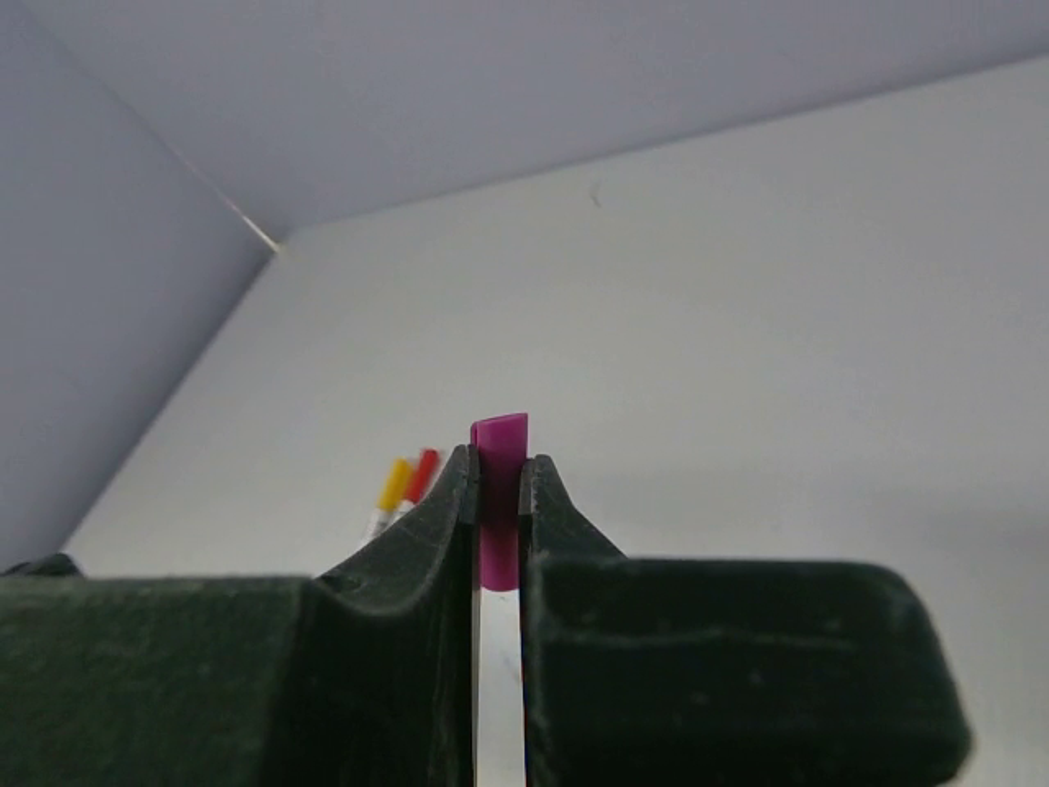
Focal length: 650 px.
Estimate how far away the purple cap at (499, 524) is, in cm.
15.3
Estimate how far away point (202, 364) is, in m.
0.746
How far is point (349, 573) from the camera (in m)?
0.080
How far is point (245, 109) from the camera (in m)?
0.702
